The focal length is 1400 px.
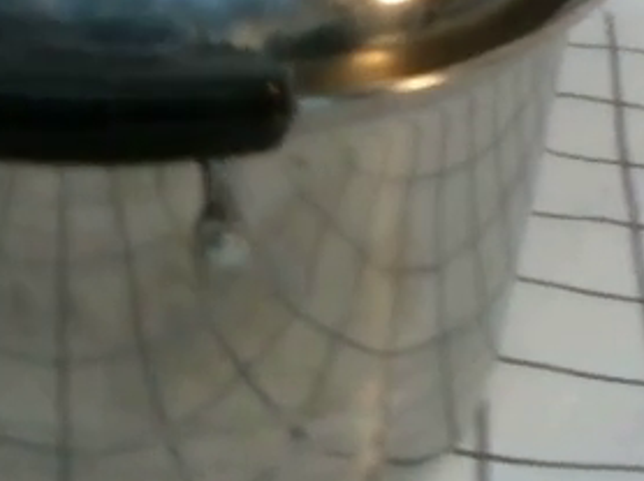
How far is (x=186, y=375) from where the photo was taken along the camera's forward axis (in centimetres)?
27.9

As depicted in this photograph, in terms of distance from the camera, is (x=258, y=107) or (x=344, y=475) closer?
(x=258, y=107)

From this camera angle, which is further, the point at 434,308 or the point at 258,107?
the point at 434,308

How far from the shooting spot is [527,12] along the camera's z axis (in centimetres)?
27.4

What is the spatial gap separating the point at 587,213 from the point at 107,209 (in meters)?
0.236

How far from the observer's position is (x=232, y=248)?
0.851 ft

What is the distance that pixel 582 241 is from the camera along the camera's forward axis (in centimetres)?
43.7

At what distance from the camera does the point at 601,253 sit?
43.3 centimetres

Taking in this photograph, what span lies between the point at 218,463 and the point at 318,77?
95mm

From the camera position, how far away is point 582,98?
1.659ft

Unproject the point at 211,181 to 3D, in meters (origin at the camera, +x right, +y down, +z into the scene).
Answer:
(-0.019, -0.010, 0.246)

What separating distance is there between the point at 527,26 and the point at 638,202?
0.642 ft

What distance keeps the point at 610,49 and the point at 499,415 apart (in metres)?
0.208

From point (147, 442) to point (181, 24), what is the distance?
94mm

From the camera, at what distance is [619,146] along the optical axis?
48.3 cm

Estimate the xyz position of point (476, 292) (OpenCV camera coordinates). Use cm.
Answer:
(3.5, 1.2, 32.3)

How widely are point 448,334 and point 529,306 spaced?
93 mm

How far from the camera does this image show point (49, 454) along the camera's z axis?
289 millimetres

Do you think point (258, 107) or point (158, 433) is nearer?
point (258, 107)

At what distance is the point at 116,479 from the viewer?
294mm

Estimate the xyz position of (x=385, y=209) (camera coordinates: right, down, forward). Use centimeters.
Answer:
(1.2, -0.6, 27.4)
